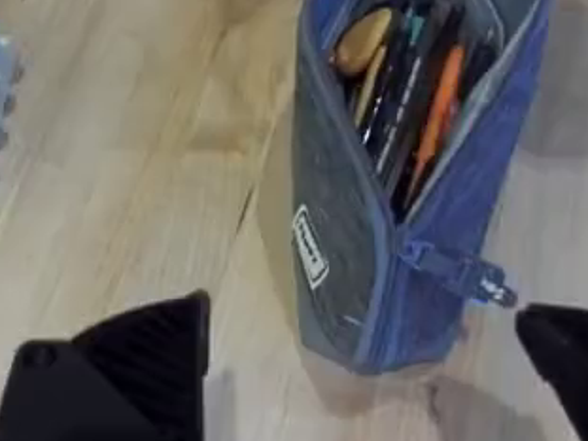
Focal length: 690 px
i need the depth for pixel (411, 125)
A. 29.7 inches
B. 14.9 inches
B
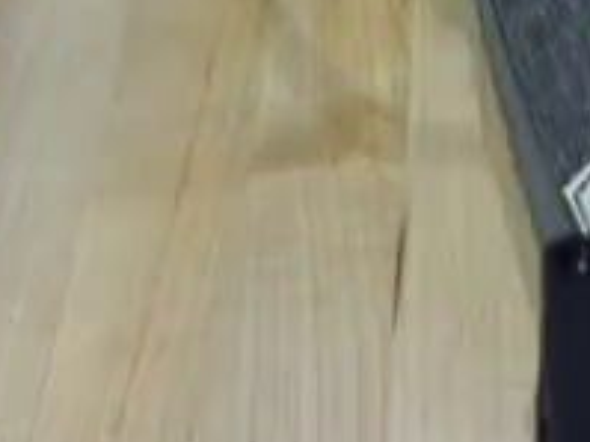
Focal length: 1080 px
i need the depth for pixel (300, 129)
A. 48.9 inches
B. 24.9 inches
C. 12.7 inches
C
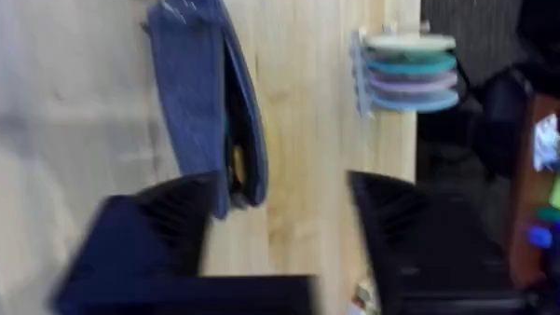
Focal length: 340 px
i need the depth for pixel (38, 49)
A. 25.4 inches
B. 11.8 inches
B
